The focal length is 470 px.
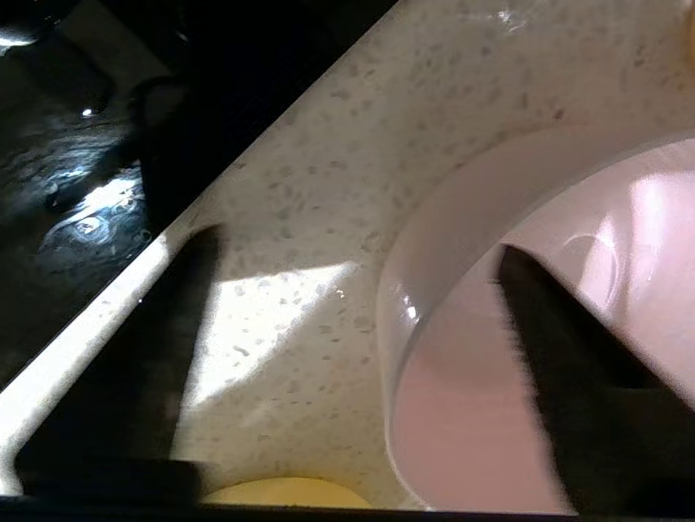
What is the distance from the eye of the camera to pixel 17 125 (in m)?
0.09

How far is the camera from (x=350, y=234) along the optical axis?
0.13m

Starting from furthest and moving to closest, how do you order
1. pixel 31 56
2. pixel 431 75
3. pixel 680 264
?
1. pixel 680 264
2. pixel 431 75
3. pixel 31 56

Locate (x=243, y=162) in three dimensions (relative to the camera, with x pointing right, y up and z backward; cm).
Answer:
(-2.5, 2.3, -11.1)

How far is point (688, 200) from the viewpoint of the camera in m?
0.14

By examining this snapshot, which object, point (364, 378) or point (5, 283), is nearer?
point (5, 283)

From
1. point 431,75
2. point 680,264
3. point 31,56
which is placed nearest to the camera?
point 31,56

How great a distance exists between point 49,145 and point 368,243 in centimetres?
8.0

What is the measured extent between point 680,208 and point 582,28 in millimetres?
62

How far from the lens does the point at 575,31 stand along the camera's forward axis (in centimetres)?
12.1

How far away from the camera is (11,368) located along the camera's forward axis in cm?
11.8

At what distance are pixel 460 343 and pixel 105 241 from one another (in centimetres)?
11.1

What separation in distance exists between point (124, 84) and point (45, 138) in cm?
2.0

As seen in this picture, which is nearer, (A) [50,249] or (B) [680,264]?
(A) [50,249]

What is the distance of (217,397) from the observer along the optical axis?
14.5 centimetres

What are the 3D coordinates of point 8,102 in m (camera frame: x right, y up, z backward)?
(-0.068, 0.032, -0.090)

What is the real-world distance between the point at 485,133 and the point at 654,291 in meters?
0.08

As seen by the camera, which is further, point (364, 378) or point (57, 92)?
point (364, 378)

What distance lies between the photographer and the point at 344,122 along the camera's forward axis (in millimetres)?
112

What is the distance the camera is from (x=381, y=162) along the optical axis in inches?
4.74

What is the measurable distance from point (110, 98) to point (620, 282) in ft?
0.52

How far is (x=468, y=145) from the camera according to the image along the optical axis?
0.413 ft

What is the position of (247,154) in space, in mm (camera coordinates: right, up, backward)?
(-24, 25, -110)
